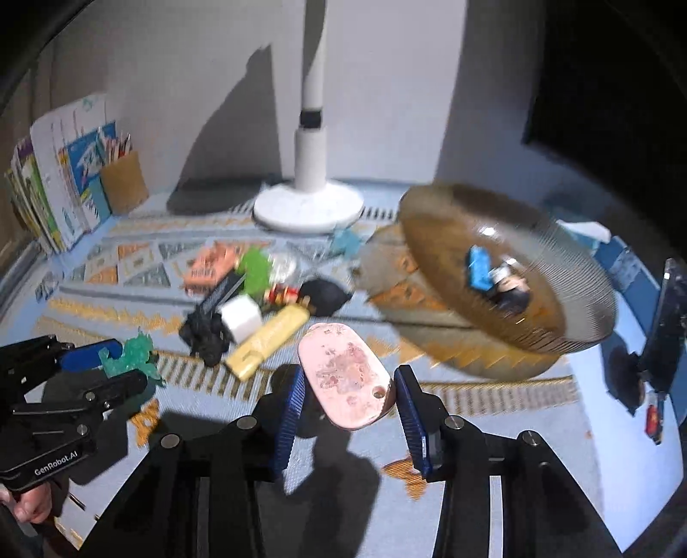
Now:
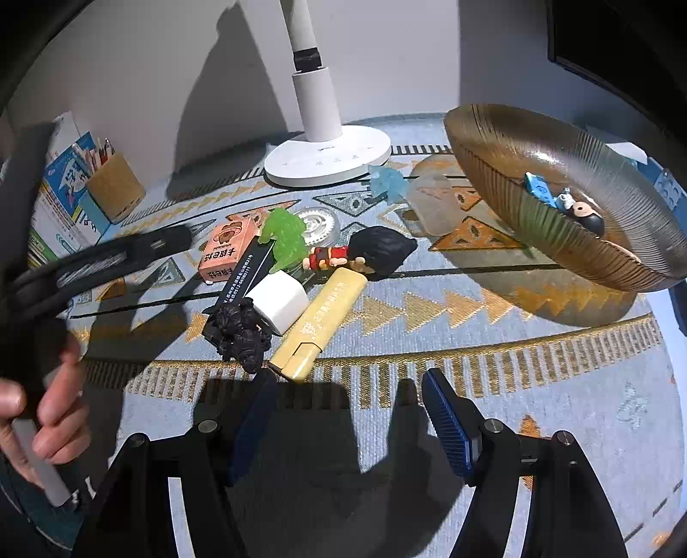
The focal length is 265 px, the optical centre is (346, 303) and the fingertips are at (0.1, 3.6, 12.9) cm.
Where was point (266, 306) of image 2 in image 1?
[230, 320]
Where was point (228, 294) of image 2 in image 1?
[204, 306]
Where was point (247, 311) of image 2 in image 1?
[215, 321]
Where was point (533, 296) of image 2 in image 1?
[445, 349]
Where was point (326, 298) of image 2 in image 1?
[274, 325]
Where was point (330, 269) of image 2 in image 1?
[282, 304]
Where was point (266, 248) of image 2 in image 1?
[239, 276]
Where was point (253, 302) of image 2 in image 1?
[221, 316]
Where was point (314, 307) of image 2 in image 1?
[265, 329]
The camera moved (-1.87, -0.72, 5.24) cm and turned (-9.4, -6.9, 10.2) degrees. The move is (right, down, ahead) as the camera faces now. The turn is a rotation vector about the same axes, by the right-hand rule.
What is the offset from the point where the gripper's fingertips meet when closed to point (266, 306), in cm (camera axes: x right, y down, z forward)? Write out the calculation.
Same point in image 1: (230, 320)
Lens distortion: too large to triangulate
Depth: about 14.6 cm
Right of the camera = (x - centre x) * depth / focal length = (266 - 346) * 14.6 / 265 = -4.4 cm
Down from the camera = (y - centre y) * depth / focal length = (306 - 303) * 14.6 / 265 = 0.2 cm
Offset = (right, down, depth) - fingertips = (-4.4, 0.2, 14.6) - (0.1, 3.6, 12.9) = (-4.5, -3.4, 1.7) cm
Would the fingertips close on that exact spot? no
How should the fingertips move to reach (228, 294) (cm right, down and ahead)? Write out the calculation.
Same point in image 1: (204, 306)
Lens distortion: too large to triangulate
Depth: about 16.6 cm
Right of the camera: about -7.9 cm
Down from the camera: about -0.7 cm
Offset = (right, down, depth) - fingertips = (-7.9, -0.7, 16.6) - (0.1, 3.6, 12.9) = (-8.0, -4.3, 3.7) cm
Would the fingertips close on that exact spot? no
